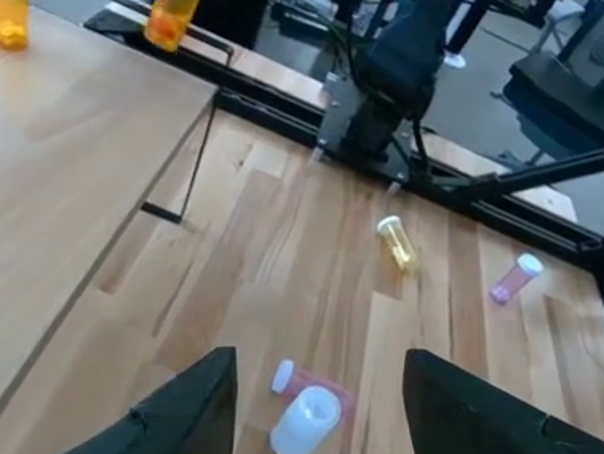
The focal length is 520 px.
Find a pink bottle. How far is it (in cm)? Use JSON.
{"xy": [526, 269], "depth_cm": 54.9}
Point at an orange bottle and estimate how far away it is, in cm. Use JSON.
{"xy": [3, 37], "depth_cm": 34.0}
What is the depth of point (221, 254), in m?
0.49
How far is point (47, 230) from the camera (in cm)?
25.8
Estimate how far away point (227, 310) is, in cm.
45.3
